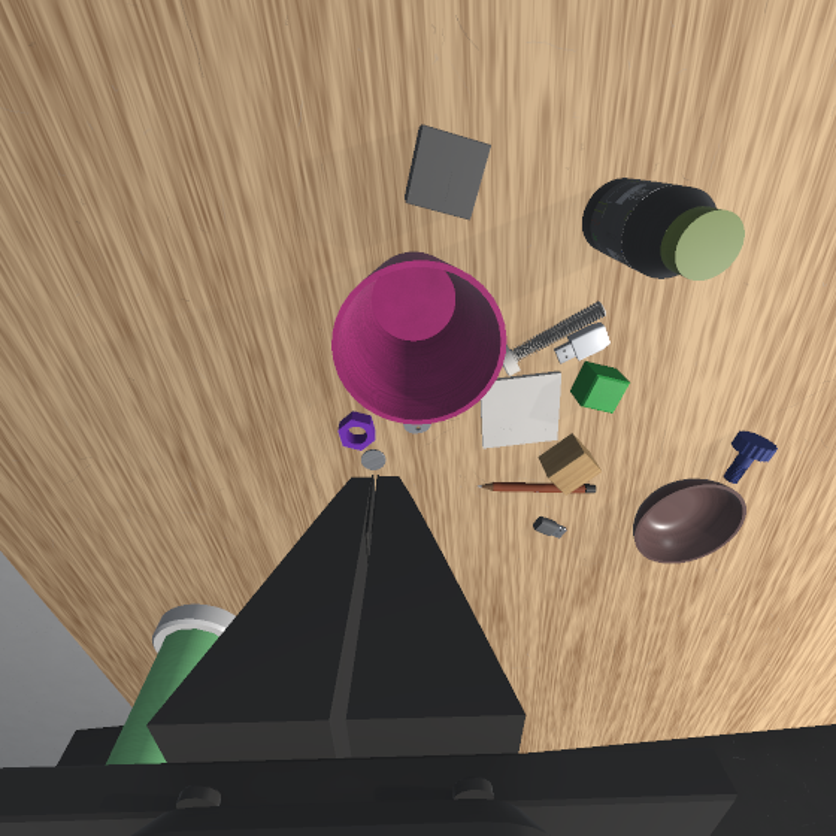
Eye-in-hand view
Along the gripper's pointing direction, the bottle seen at <662, 229> lies ahead of the fingertips by 0.123 metres.
Only counting the approach direction, the plug seen at <582, 344> is forward of the fingertip plane by 0.199 metres.
The gripper's remaining advance to be level with the bolt seen at <553, 335> is 0.193 metres.
To center on the coin seen at <373, 459>, the arm must translate left.
From the end effector fingertips to the block seen at <445, 172> it is 0.186 metres.
Looking through the camera, the cup seen at <418, 341> is about 0.315 metres away.
